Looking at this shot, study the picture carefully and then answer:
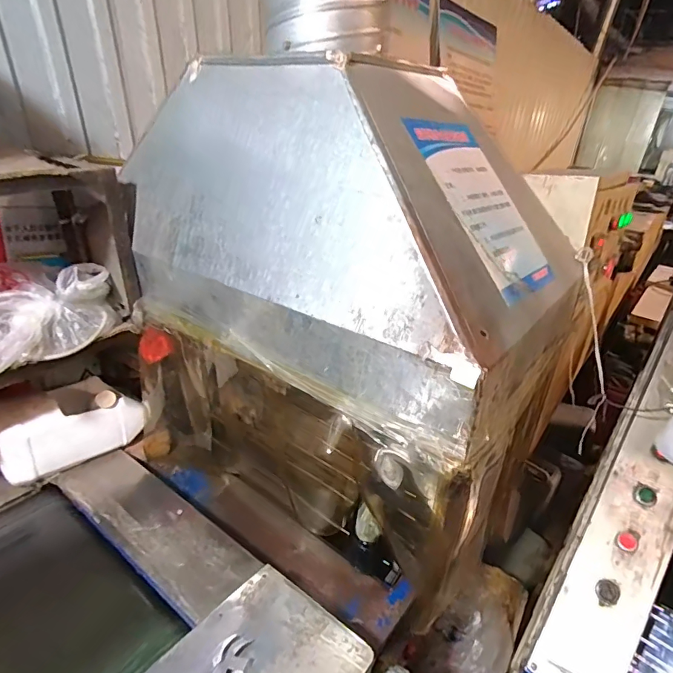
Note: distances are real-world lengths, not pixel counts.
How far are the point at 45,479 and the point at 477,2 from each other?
2.395 m

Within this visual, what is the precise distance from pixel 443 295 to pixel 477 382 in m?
0.108

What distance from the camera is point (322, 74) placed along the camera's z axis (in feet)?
1.926

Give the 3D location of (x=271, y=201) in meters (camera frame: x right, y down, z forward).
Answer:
(-0.094, -0.199, 0.653)

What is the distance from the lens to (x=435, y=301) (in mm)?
503

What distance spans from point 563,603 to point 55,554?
0.872 metres

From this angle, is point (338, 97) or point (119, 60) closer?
point (338, 97)

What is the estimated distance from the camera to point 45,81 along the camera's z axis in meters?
0.909

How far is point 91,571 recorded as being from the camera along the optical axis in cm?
73.8

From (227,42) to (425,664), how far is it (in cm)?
161.3

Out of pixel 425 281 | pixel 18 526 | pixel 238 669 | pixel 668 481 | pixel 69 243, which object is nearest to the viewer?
pixel 425 281

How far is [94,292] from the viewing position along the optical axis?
886mm

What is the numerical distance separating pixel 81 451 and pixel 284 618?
56.1 cm

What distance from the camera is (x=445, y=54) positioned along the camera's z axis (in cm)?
184.6

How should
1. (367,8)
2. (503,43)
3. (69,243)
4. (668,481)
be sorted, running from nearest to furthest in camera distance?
(367,8) → (668,481) → (69,243) → (503,43)

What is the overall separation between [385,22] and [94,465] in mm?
991

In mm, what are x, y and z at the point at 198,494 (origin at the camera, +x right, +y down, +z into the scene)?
(-289, 335, 917)

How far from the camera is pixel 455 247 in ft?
1.769

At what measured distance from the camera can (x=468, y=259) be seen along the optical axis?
1.787 feet

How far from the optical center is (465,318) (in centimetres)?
49.4

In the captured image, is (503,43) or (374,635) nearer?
(374,635)

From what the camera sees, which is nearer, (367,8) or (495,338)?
(495,338)

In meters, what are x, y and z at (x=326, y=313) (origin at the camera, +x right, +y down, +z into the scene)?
(-0.012, -0.030, 0.594)
